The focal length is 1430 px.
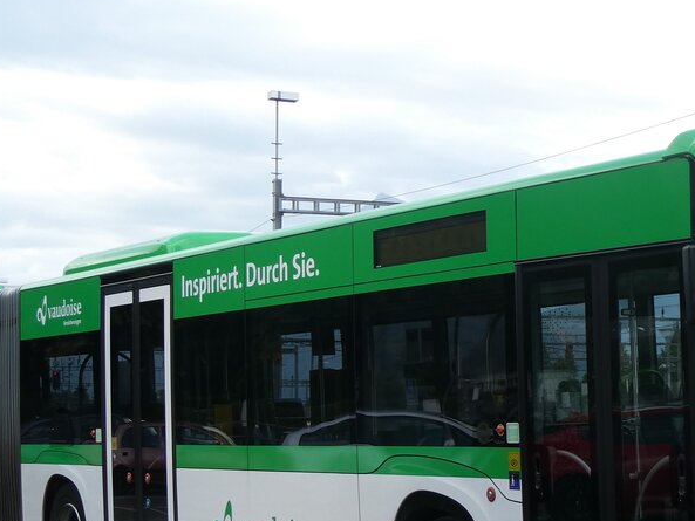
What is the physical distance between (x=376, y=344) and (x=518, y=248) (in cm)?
163

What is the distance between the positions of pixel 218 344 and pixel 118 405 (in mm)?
1926

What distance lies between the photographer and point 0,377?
15650 millimetres

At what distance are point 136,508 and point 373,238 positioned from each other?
4.38 meters

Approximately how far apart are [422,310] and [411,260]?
36cm

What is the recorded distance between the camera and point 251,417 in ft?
36.7

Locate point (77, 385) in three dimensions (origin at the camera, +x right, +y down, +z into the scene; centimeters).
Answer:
(-260, 122, 1403)

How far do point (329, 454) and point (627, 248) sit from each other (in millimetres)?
3323

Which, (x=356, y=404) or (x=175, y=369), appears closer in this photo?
(x=356, y=404)

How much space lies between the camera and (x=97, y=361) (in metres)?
13.6

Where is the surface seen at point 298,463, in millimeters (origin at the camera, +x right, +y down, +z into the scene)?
(-364, 1497, 10539)

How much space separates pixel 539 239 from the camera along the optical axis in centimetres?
833

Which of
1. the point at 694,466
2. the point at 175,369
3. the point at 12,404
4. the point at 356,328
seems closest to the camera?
the point at 694,466

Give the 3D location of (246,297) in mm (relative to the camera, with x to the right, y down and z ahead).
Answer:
(-793, 300, 11391)

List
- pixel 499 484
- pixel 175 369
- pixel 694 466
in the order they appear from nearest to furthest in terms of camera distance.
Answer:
1. pixel 694 466
2. pixel 499 484
3. pixel 175 369

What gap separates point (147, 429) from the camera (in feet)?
41.7

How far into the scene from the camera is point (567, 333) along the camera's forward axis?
26.4 ft

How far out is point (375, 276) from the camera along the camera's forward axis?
9.79 metres

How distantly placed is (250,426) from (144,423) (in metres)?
1.87

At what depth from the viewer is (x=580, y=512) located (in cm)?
786

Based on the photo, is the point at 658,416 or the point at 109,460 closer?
the point at 658,416

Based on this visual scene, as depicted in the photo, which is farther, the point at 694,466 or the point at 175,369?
the point at 175,369

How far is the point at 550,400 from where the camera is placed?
26.7 feet
